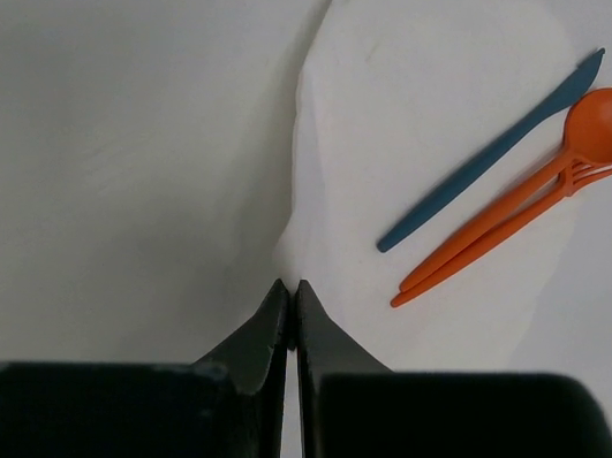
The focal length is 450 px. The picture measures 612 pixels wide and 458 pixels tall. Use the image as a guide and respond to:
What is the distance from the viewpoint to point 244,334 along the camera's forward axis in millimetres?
98

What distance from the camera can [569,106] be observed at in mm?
248

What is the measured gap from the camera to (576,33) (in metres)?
0.24

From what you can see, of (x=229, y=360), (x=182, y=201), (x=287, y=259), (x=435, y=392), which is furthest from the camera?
(x=287, y=259)

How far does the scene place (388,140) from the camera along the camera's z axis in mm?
183

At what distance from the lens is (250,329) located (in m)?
0.10

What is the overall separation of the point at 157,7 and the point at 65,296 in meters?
0.09

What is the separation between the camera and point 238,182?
5.91 inches

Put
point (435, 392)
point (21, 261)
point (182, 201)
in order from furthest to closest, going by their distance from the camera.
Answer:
point (182, 201) > point (21, 261) > point (435, 392)

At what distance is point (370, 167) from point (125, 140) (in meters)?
0.09

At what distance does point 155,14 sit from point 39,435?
127 millimetres

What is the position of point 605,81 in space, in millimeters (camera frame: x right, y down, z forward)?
(177, -87, 268)

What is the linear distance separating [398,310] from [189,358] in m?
0.10

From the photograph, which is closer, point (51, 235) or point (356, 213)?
point (51, 235)

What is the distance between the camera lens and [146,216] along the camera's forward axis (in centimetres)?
13.6

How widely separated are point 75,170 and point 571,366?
0.32m

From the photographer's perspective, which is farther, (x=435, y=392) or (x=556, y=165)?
(x=556, y=165)

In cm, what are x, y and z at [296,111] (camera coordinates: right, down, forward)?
(-0.3, -4.1, 15.8)

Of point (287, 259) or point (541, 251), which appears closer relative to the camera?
point (287, 259)

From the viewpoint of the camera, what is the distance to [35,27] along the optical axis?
114 millimetres

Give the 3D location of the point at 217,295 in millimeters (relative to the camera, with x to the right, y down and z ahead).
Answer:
(-30, 22, 152)

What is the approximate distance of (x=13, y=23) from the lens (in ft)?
0.37

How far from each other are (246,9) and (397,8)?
0.07 m
